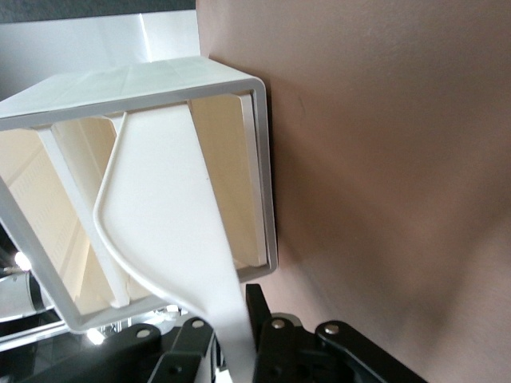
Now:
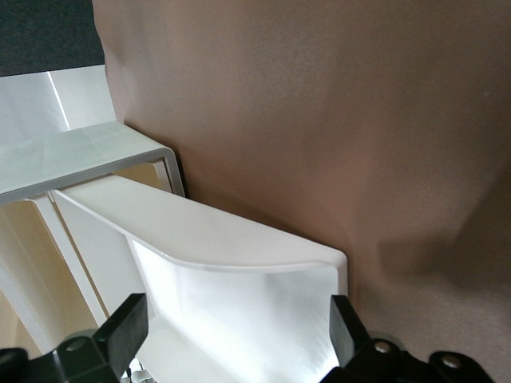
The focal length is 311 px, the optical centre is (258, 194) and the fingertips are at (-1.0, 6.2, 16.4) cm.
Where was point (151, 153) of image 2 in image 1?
[238, 83]
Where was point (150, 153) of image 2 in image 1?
[237, 83]
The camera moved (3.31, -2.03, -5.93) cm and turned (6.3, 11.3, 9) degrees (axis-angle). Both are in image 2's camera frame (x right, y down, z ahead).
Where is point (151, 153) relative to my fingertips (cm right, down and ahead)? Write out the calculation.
In image 1: (238, 83)
Lens distortion: small
Without the rotation = (238, 83) rotated by (-6.3, -11.3, -9) degrees = (162, 126)
Shift in y = 126 − 153 = -27 px
Pixels from centre = 126 − 194 = -68 px
Depth = (focal length × move down − pixels from centre × move ahead) / shift = (311 × (-2.03) − (-68) × (-5.93)) / (-27) = (-631.33 − 403.24) / (-27) = -1034.57 / (-27) = 38.3 cm
Right of the camera = (x − centre x) × depth / focal length = (151 − 258) × 38.3 / 311 = -13.2 cm
Down from the camera = (y − centre y) × depth / focal length = (153 − 194) × 38.3 / 311 = -5.0 cm
From the fingertips = (right, down, depth) − fingertips = (-13.2, -5.0, 38.3) − (-1.0, 6.2, 16.4) = (-12.2, -11.2, 21.9) cm
Between the fingers? no
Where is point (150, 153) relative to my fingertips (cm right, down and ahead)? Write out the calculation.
In image 1: (237, 83)
Lens distortion: small
Without the rotation = (237, 83) rotated by (-6.3, -11.3, -9) degrees = (161, 126)
Shift in y = 126 − 153 = -27 px
Pixels from centre = 126 − 194 = -68 px
Depth = (focal length × move down − pixels from centre × move ahead) / shift = (311 × (-2.03) − (-68) × (-5.93)) / (-27) = (-631.33 − 403.24) / (-27) = -1034.57 / (-27) = 38.3 cm
Right of the camera = (x − centre x) × depth / focal length = (150 − 258) × 38.3 / 311 = -13.3 cm
Down from the camera = (y − centre y) × depth / focal length = (153 − 194) × 38.3 / 311 = -5.0 cm
From the fingertips = (right, down, depth) − fingertips = (-13.3, -5.0, 38.3) − (-1.0, 6.2, 16.4) = (-12.3, -11.2, 21.9) cm
Between the fingers? no
